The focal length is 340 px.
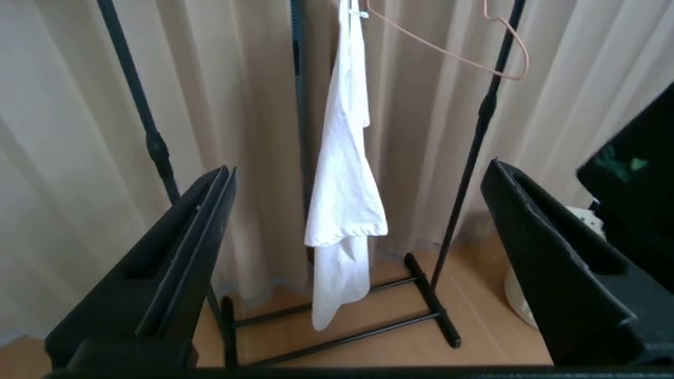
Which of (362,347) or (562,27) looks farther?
(362,347)

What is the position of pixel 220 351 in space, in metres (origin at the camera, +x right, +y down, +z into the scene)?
(-0.389, 0.547, 1.162)

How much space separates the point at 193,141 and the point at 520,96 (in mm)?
985

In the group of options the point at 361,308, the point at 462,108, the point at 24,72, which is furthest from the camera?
the point at 361,308

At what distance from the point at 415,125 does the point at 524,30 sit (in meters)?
0.375

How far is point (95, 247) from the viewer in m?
1.015

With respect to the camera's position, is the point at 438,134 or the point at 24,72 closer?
the point at 24,72

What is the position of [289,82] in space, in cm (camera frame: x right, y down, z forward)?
(-11.0, -25.8, 82.5)

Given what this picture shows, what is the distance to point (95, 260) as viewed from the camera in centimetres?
105.0

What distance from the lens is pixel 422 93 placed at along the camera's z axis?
0.965m

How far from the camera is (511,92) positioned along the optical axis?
41.58 inches

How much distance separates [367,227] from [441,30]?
0.581 meters

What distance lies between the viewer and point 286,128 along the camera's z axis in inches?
35.88

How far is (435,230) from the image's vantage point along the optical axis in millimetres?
1449

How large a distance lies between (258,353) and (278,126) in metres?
0.773

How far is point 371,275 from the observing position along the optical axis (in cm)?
140.8

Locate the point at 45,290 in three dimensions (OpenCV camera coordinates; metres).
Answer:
(-0.911, 0.315, 1.070)

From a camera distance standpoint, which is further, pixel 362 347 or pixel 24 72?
pixel 362 347

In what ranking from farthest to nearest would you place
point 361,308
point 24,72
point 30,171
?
point 361,308 > point 30,171 > point 24,72

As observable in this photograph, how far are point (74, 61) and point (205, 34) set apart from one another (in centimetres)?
27.1

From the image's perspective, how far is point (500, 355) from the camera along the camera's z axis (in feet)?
3.788

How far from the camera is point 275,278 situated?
4.445 ft

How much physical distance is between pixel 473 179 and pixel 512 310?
20.41 inches
